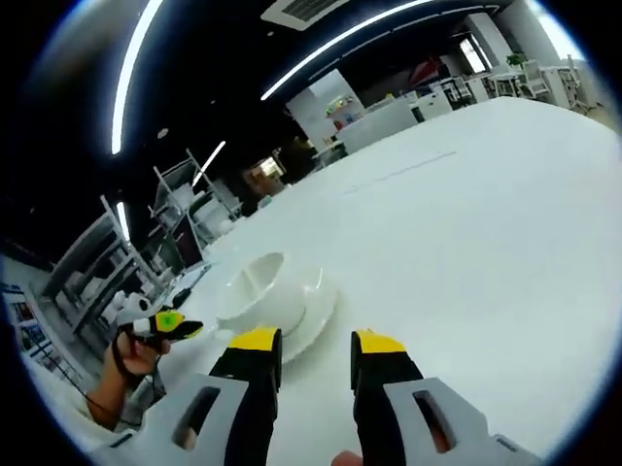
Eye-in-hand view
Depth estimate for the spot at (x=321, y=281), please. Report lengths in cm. 25.1cm
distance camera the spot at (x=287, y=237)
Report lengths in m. 0.490m
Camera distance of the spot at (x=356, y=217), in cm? 35.5cm
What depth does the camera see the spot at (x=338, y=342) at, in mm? 163mm
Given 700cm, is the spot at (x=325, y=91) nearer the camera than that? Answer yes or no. yes
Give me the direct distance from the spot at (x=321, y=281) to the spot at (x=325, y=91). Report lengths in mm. 4313mm
